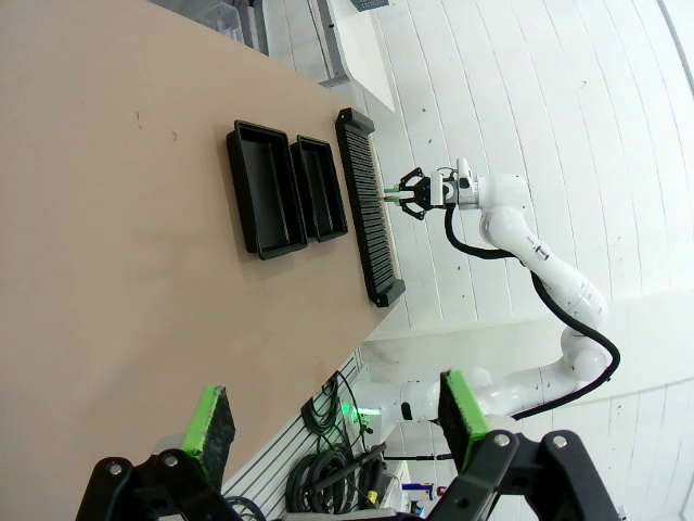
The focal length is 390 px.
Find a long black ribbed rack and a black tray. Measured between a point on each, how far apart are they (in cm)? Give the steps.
Long black ribbed rack: pixel (384, 288), depth ≈ 96.4 cm
Black tray: pixel (258, 149), depth ≈ 56.9 cm
Difference across the image ≈ 32.5 cm
Depth difference = 96.4 − 56.9 = 39.5 cm
Distance = √(difference across the image² + depth difference²) = √(32.5² + 39.5²) = 51.2 cm
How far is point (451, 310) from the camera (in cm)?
207.5
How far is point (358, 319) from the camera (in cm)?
83.9
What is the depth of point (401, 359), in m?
2.169
